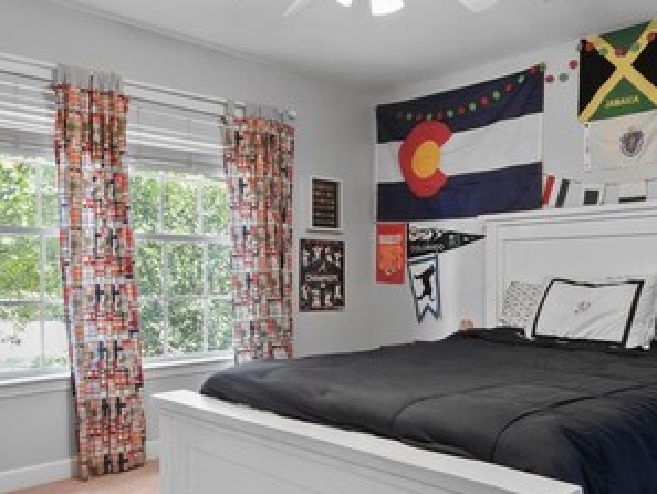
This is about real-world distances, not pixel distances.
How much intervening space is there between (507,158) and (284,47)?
156cm

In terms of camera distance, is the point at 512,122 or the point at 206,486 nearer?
the point at 206,486

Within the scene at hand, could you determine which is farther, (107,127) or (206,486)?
(107,127)

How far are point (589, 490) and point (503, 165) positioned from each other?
2.96m

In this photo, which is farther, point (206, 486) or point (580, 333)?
point (580, 333)

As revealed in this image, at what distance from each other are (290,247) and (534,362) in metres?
2.19

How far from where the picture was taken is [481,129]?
14.2 ft

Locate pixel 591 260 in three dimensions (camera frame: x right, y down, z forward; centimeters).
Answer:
(148, 8, 350)

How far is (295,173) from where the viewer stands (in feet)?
15.1

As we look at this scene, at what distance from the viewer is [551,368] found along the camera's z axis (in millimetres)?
2512

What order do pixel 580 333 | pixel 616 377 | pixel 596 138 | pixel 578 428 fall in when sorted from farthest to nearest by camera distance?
pixel 596 138 → pixel 580 333 → pixel 616 377 → pixel 578 428

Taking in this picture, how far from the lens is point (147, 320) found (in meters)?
4.07

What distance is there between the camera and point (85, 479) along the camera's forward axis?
11.6 feet

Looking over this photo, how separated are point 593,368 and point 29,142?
9.87 ft

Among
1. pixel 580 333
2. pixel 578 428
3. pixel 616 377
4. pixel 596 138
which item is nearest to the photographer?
pixel 578 428

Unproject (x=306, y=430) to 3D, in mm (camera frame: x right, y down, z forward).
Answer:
(-58, 562, 2009)

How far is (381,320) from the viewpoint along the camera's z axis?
4948mm

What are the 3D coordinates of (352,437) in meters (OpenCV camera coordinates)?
(0.08, 0.55, 1.88)

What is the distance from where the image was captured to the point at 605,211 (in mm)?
3444

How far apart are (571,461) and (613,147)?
261 centimetres

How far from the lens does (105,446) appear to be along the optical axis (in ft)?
11.9

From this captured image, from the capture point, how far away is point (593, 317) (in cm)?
306

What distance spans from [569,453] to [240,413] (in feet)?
3.89
